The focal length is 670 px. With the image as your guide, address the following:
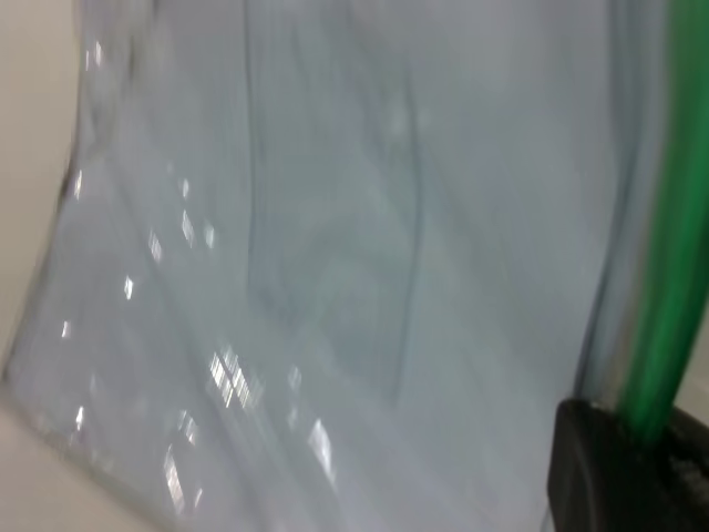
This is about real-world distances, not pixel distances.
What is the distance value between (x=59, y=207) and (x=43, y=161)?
2.1 centimetres

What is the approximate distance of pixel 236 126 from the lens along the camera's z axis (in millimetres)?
240

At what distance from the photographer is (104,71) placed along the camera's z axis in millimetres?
263

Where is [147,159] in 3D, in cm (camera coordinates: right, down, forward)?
(-7.5, -4.2, 25.4)

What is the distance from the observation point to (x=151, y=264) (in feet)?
0.827

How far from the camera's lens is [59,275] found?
268mm

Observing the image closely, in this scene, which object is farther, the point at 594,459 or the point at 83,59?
the point at 83,59

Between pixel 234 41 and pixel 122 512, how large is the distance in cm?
17.6

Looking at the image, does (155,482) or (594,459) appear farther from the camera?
(155,482)

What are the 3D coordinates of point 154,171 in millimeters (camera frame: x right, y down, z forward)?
(-72, -37, 252)

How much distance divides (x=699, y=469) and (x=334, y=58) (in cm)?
16.8

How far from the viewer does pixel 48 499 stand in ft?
0.867

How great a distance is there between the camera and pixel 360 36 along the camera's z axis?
8.65 inches

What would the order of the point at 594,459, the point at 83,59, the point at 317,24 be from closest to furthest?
1. the point at 594,459
2. the point at 317,24
3. the point at 83,59

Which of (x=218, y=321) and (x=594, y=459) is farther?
(x=218, y=321)

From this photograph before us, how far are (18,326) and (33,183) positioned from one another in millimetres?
58

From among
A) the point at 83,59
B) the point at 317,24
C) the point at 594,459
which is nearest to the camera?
the point at 594,459

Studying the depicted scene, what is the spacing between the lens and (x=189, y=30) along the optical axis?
248 millimetres

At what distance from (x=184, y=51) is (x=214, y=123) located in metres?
0.031

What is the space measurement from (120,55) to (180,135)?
43 millimetres

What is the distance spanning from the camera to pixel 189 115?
0.248 metres

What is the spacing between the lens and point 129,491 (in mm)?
249

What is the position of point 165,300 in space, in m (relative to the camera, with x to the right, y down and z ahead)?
(-0.067, 0.011, 0.249)
